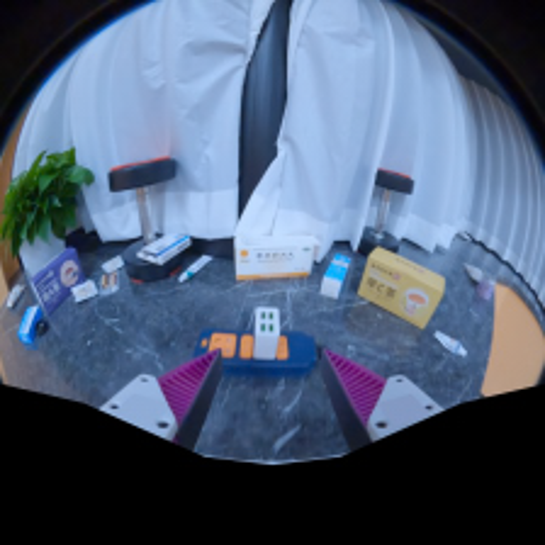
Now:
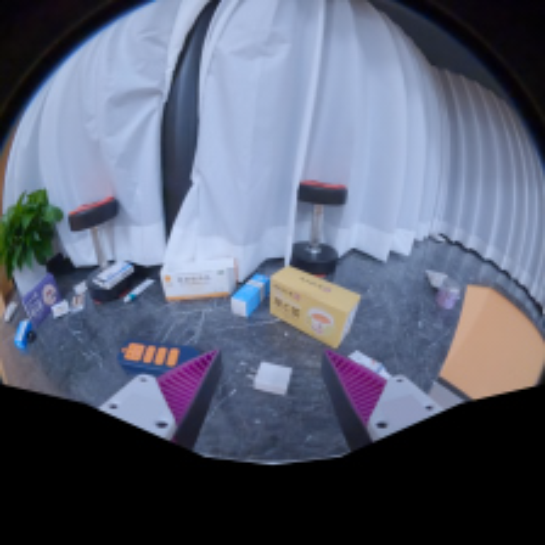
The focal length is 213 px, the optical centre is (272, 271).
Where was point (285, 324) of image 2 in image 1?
[374, 306]
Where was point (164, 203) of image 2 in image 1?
[239, 169]
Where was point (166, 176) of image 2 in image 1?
[246, 138]
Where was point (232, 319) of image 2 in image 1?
[322, 301]
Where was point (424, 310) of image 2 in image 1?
[471, 299]
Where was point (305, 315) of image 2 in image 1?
[401, 295]
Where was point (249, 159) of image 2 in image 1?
[347, 135]
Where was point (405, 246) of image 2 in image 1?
[445, 240]
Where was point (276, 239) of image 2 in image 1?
[345, 221]
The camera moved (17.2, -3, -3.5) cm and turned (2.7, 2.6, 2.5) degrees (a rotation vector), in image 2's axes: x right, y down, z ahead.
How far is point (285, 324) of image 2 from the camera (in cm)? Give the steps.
Match in image 1: (374, 306)
Lens distortion: too large to triangulate
Depth ≈ 44.6 cm
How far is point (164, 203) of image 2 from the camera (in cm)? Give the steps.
Match in image 1: (239, 169)
Lens distortion: too large to triangulate
Depth ≈ 46.6 cm
